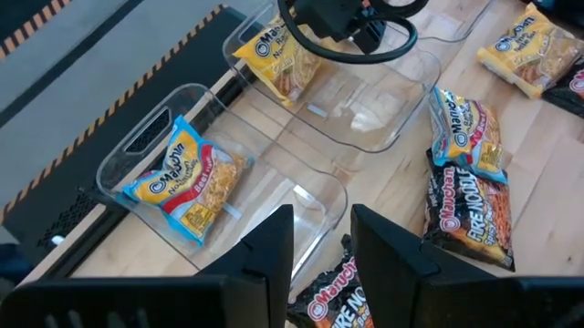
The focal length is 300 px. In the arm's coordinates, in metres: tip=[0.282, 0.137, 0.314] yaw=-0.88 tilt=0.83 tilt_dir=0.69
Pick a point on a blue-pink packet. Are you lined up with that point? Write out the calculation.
Blue-pink packet: at (186, 178)
Going straight down, the gripper lands at: (306, 287)
Error right in the picture ≈ -0.148 m
Error up in the picture ≈ 0.126 m
Picture right, in the arm's axes = (cos(yaw), sin(yaw)) = (cos(-0.88), sin(-0.88)) = (0.637, -0.771)
Picture up, in the arm's axes = (-sin(yaw), cos(yaw)) = (0.771, 0.637)
Move = error right · picture right + error up · picture up = -0.148 · (0.637, -0.771) + 0.126 · (0.771, 0.637) = (0.003, 0.194) m
Target = tip + move = (0.282, 0.137) + (0.003, 0.194) = (0.285, 0.331) m
Distance to move = √(0.003² + 0.194²) = 0.194 m
Lined up (within 0.02 m)? 0.194 ≥ 0.02, so no
